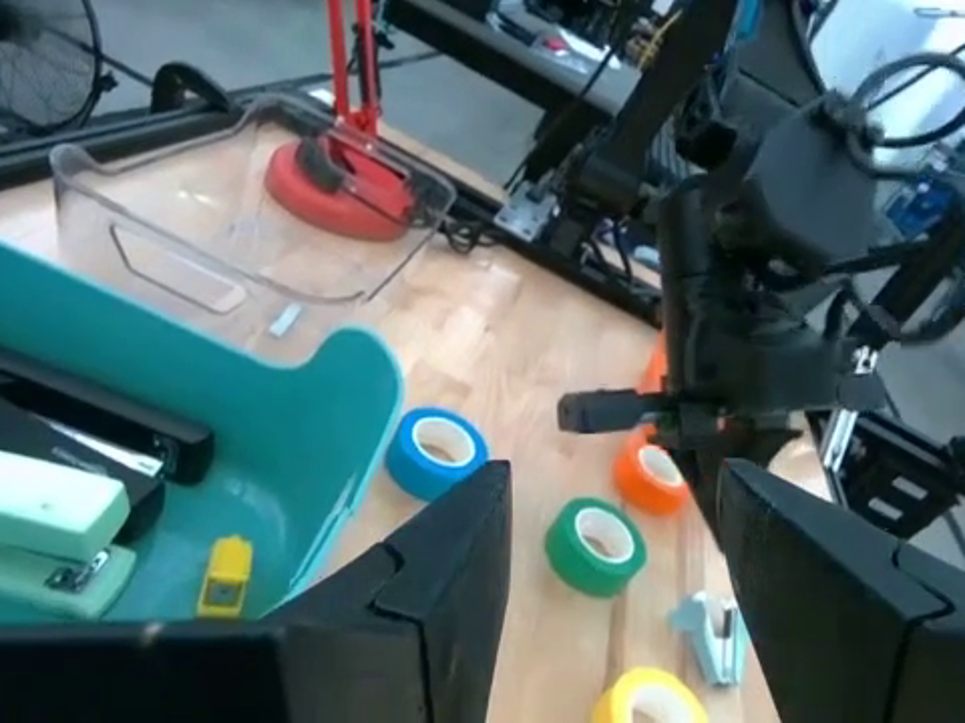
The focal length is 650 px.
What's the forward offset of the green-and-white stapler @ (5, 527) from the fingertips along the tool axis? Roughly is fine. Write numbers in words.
ten centimetres
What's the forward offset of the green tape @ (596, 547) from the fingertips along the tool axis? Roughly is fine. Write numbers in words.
twenty-five centimetres
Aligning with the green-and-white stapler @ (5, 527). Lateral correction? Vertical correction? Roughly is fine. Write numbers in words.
left: twenty-one centimetres, then down: eight centimetres
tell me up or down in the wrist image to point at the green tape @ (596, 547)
down
